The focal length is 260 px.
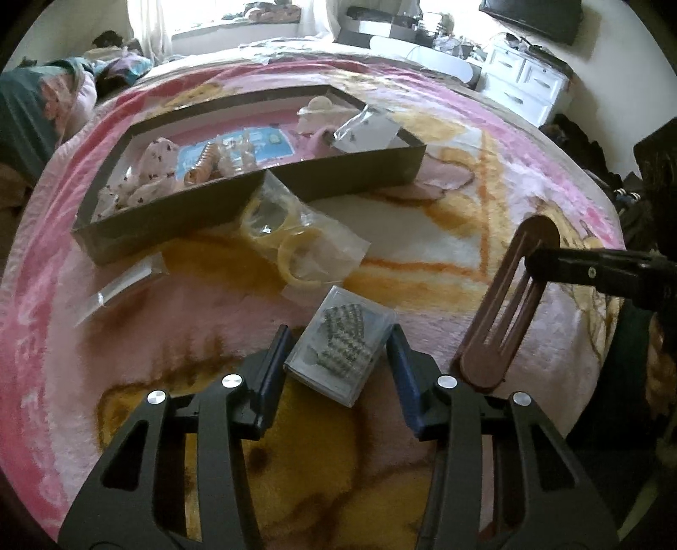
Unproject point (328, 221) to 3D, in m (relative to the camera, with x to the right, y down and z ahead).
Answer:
(-0.005, -0.027, 0.145)

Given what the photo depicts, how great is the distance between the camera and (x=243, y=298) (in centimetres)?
13.9

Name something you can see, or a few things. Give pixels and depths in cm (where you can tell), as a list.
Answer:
- brown hair clip (503,305)
- dark shallow box (360,180): 20.3 cm
- long clear packet (123,288)
- white dresser (525,85): 92.8 cm

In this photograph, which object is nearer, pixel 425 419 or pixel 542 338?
pixel 425 419

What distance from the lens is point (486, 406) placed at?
0.065 meters

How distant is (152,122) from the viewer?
0.242 meters

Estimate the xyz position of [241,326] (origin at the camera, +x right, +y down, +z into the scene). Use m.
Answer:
(-0.051, 0.030, 0.129)

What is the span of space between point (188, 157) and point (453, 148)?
1.084 ft

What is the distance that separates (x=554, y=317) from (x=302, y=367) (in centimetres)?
18.8

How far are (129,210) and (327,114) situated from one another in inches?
8.94

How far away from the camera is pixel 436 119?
0.374 metres

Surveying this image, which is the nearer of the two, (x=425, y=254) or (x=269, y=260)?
(x=269, y=260)

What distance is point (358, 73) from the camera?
1.785ft

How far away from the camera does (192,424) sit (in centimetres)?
6.1

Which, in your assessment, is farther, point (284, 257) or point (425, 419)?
point (284, 257)

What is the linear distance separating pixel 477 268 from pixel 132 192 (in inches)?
10.79

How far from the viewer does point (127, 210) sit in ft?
0.412

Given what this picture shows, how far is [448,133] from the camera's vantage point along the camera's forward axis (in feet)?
1.101
